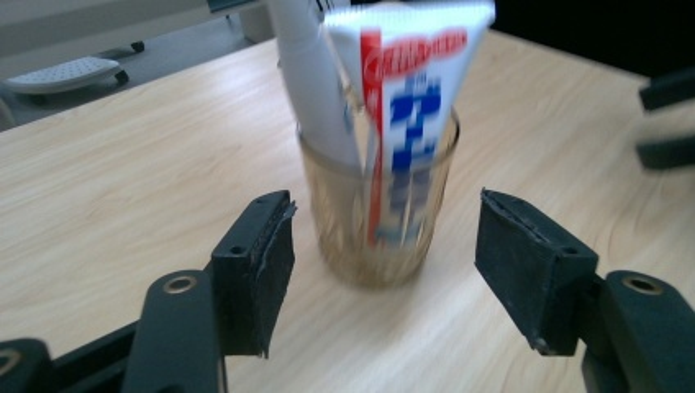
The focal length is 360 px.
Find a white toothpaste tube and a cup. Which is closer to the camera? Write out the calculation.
White toothpaste tube: at (407, 45), depth ≈ 14.5 cm
Cup: at (374, 256), depth ≈ 21.0 cm
Comparison: 14.5 < 21.0
Closer: white toothpaste tube
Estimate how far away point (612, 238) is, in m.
0.24
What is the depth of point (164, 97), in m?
0.39
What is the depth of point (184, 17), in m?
1.28
